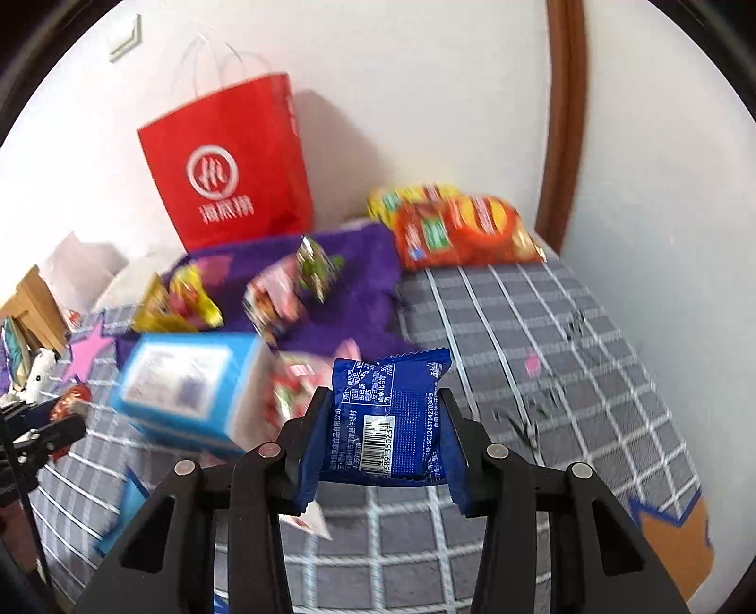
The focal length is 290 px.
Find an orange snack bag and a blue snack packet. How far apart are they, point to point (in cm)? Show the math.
Orange snack bag: pixel (458, 231), depth ≈ 34.4 cm
Blue snack packet: pixel (384, 418), depth ≈ 10.3 cm
Difference in the image plane ≈ 17.5 cm
Depth difference = 34.4 - 10.3 = 24.1 cm
Straight-line distance = √(difference in the image plane² + depth difference²) = √(17.5² + 24.1²) = 29.8 cm
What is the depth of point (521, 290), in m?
0.321
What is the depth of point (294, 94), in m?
0.348
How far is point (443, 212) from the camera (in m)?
0.349
